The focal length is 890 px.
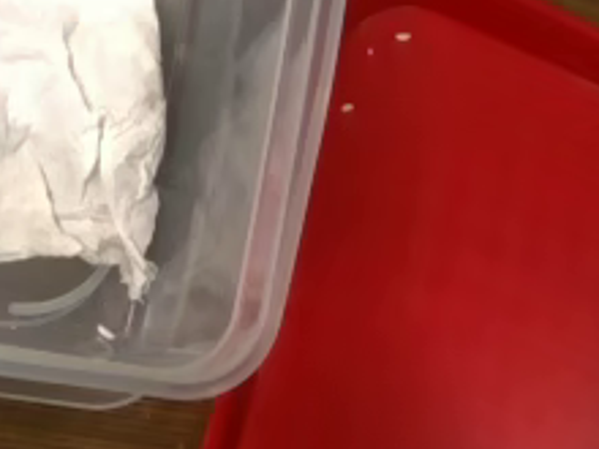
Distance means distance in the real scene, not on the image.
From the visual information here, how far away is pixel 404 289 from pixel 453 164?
0.165 ft

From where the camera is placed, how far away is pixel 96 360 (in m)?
0.169

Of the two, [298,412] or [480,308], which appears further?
[480,308]

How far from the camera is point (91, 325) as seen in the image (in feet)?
0.858

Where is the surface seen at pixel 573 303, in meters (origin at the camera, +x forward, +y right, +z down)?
(0.329, 0.102, 0.030)

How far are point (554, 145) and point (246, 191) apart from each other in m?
0.180

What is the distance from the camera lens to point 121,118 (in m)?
0.247

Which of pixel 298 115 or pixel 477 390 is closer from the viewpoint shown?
pixel 298 115

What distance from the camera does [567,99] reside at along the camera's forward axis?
0.345 m

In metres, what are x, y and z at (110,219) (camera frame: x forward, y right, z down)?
(0.246, -0.052, -0.001)

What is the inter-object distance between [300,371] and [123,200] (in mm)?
83

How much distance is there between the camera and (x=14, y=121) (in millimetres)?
244

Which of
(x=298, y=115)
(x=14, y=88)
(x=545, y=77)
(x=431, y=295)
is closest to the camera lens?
(x=298, y=115)

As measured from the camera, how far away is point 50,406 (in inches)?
10.22

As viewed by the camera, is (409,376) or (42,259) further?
(409,376)

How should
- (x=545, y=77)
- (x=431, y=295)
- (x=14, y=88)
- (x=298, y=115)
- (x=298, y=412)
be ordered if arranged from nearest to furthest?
(x=298, y=115) → (x=14, y=88) → (x=298, y=412) → (x=431, y=295) → (x=545, y=77)

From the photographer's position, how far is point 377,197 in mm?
307

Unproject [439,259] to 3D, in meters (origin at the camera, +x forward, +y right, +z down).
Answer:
(0.312, 0.049, 0.013)

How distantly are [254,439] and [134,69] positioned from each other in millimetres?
118

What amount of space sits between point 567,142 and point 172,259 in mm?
166

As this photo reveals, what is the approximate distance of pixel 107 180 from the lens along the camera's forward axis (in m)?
0.246

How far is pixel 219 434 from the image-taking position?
27.1 cm

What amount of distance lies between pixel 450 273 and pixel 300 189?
0.457ft
